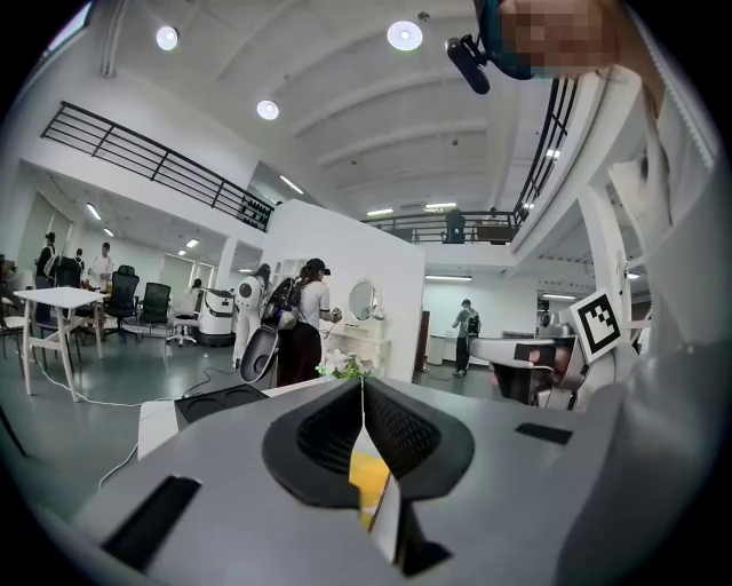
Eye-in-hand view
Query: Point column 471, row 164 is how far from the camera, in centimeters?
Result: 396.8 cm
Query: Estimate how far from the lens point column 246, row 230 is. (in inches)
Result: 134.4 in
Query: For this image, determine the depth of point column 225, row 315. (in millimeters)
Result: 2665 mm
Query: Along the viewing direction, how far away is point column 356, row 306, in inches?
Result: 99.9 in
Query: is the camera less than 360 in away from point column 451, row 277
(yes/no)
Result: yes
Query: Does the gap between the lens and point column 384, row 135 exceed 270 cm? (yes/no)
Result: yes
